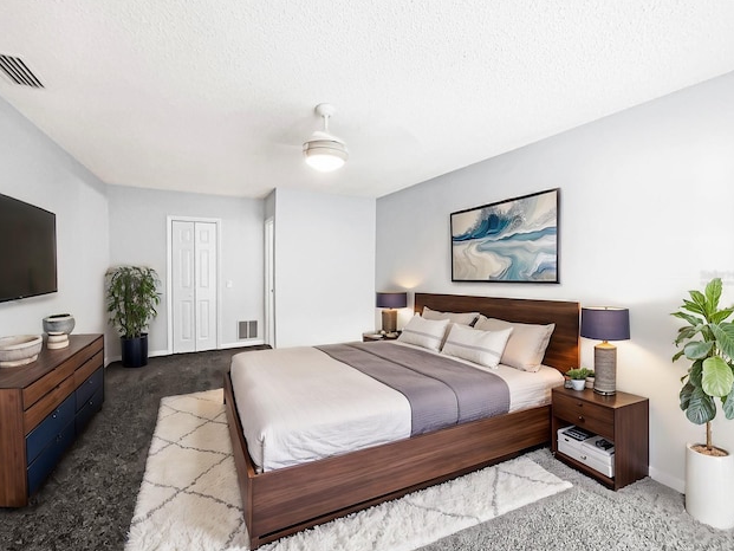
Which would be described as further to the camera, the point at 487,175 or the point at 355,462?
the point at 487,175

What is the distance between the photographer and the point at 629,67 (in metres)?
2.13

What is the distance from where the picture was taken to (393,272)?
216 inches

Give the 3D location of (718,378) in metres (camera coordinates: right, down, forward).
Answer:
(1.75, 0.52, 1.86)

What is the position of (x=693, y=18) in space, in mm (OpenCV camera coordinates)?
(1494, -1176, 1722)

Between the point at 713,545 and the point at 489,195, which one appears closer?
the point at 713,545

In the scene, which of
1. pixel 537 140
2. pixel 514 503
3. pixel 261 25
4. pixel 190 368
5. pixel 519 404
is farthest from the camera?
pixel 190 368

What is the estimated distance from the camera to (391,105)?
2631 millimetres

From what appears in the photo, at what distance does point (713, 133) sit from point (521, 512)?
2.50 metres

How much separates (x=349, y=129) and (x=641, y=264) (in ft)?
7.75

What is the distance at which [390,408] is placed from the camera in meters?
2.20

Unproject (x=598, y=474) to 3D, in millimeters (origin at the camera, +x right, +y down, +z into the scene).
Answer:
(1490, 1281, 2399)

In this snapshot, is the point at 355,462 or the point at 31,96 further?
the point at 31,96

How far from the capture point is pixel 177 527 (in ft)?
6.36

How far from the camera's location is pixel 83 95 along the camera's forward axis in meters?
2.50

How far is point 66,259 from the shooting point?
12.3 feet

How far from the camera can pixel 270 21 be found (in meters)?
1.75

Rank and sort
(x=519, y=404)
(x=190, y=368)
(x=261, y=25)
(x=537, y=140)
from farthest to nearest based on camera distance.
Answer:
(x=190, y=368), (x=537, y=140), (x=519, y=404), (x=261, y=25)

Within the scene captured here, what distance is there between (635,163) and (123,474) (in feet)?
13.3

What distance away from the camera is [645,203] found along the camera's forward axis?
8.44 feet

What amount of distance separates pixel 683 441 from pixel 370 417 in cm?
199

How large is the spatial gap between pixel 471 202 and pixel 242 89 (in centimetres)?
258

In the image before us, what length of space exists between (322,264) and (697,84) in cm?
436
